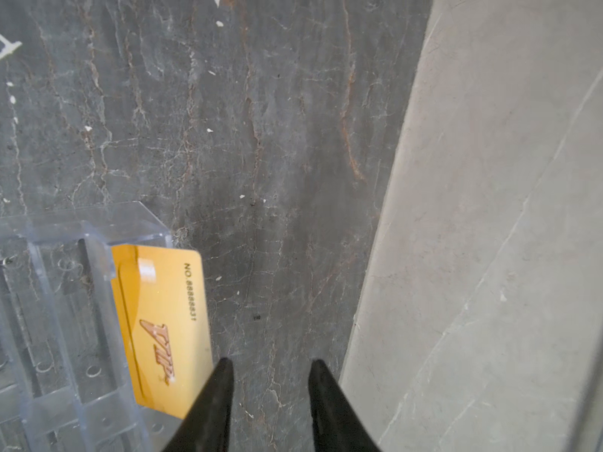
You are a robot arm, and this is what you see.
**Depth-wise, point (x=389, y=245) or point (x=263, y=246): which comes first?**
point (x=263, y=246)

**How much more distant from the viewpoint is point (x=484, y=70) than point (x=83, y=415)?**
0.158 m

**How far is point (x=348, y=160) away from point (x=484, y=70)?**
0.196 m

